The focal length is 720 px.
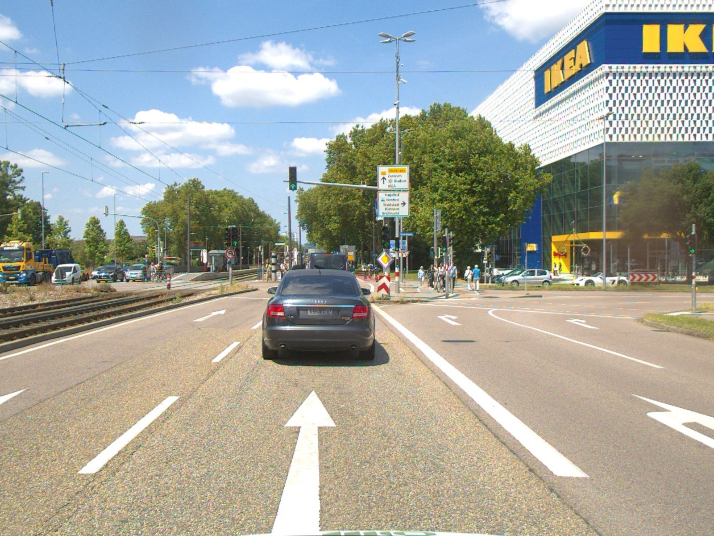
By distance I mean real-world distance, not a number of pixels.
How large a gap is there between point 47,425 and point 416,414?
3.62m

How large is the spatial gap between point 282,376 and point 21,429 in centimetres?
388

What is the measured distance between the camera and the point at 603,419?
7326mm

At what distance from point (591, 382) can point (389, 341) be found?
5.65 m

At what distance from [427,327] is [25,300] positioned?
70.1 ft

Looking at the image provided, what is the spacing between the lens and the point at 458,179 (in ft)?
245

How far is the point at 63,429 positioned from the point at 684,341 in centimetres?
1349

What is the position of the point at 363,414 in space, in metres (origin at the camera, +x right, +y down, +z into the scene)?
(0.07, 1.44, 7.47)

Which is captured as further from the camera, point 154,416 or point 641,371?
point 641,371

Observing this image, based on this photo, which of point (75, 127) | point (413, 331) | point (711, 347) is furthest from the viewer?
point (75, 127)

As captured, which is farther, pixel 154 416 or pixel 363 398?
pixel 363 398

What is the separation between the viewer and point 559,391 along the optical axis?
29.1 ft

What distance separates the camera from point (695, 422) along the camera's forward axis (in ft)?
23.7

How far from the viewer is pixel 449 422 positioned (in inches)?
284

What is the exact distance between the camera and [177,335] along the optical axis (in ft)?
49.6

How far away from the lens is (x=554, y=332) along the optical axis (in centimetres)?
1741

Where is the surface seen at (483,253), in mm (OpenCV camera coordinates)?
(12835, -1405, 73466)

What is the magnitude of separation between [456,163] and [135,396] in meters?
70.7

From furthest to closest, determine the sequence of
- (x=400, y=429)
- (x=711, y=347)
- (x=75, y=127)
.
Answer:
(x=75, y=127)
(x=711, y=347)
(x=400, y=429)

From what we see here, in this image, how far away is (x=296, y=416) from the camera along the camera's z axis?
732 cm

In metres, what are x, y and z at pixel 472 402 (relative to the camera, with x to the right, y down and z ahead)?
(1.30, 1.44, 8.15)

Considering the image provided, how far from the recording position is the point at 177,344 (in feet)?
44.7

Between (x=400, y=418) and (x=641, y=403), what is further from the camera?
(x=641, y=403)
